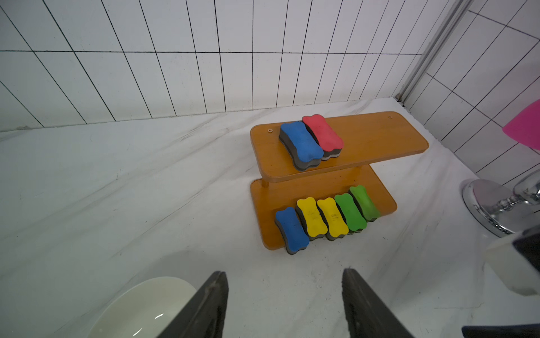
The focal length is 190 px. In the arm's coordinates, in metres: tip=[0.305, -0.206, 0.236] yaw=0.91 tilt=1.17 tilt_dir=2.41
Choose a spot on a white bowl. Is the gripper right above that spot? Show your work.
White bowl: pixel (141, 312)
Spot straight below the gripper: (253, 317)
Offset right in the image ≈ -0.142 m
Offset up in the image ≈ 0.001 m
Image right, in the arm's axes = (cos(yaw), sin(yaw)) = (cos(0.91), sin(0.91)) = (0.614, 0.790)
Image up, in the arm's axes = (-sin(yaw), cos(yaw)) = (-0.790, 0.614)
Move = offset right × image right + offset up × image up = -0.142 × (0.614, 0.790) + 0.001 × (-0.790, 0.614) = (-0.088, -0.112) m
Goal = tip + move = (0.305, -0.206) + (-0.088, -0.112) = (0.217, -0.318) m
Distance to move = √((-0.088)² + (-0.112)²) = 0.142 m
Lined up (within 0.02 m)? 0.142 ≥ 0.02, so no
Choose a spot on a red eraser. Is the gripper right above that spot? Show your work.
Red eraser: pixel (330, 142)
Spot straight below the gripper: (253, 317)
Offset right in the image ≈ 0.081 m
Offset up in the image ≈ 0.169 m
Image right, in the arm's axes = (cos(yaw), sin(yaw)) = (cos(0.91), sin(0.91)) = (0.614, 0.790)
Image up, in the arm's axes = (-sin(yaw), cos(yaw)) = (-0.790, 0.614)
Move = offset right × image right + offset up × image up = 0.081 × (0.614, 0.790) + 0.169 × (-0.790, 0.614) = (-0.084, 0.168) m
Goal = tip + move = (0.305, -0.206) + (-0.084, 0.168) = (0.221, -0.038) m
Distance to move = √((-0.084)² + 0.168²) = 0.188 m
Lined up (within 0.02 m)? 0.188 ≥ 0.02, so no
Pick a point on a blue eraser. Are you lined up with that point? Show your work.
Blue eraser: pixel (295, 237)
Spot straight below the gripper: (253, 317)
Offset right in the image ≈ 0.058 m
Offset up in the image ≈ 0.095 m
Image right, in the arm's axes = (cos(yaw), sin(yaw)) = (cos(0.91), sin(0.91)) = (0.614, 0.790)
Image up, in the arm's axes = (-sin(yaw), cos(yaw)) = (-0.790, 0.614)
Move = offset right × image right + offset up × image up = 0.058 × (0.614, 0.790) + 0.095 × (-0.790, 0.614) = (-0.039, 0.104) m
Goal = tip + move = (0.305, -0.206) + (-0.039, 0.104) = (0.266, -0.102) m
Distance to move = √((-0.039)² + 0.104²) = 0.111 m
Lined up (within 0.02 m)? 0.111 ≥ 0.02, so no
